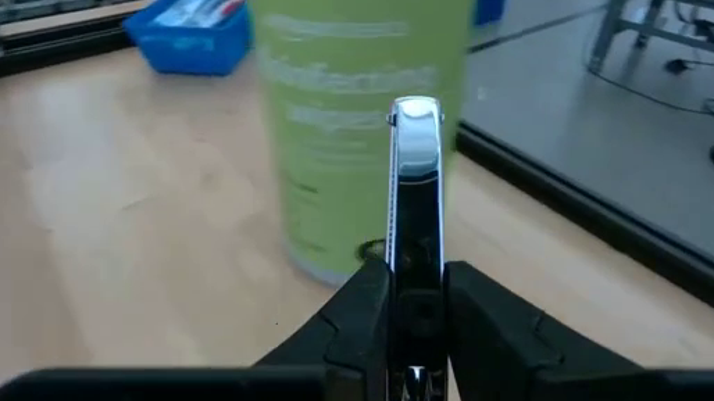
dist the short silver tube at pixel (418, 183) to point (454, 254)?
Somewhere around 0.21 meters.
Which of point (634, 89) and the short silver tube at pixel (418, 183) is at the greater distance from the camera?
Point (634, 89) lies farther out.
Point (416, 210) is how far from point (546, 43)?
Around 3.07 meters, point to point.
Point (546, 43) — depth?
Around 2.76 meters.
Compute the depth of point (416, 210) in camera coordinates.
It's about 0.10 meters away.
Which is nearer to the camera, would you say: point (623, 146) or point (153, 178)?
Pretty sure it's point (153, 178).
